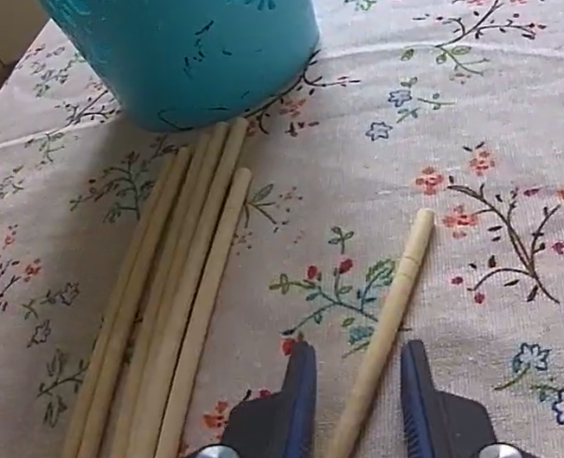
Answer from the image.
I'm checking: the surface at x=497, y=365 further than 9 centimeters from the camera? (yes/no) yes
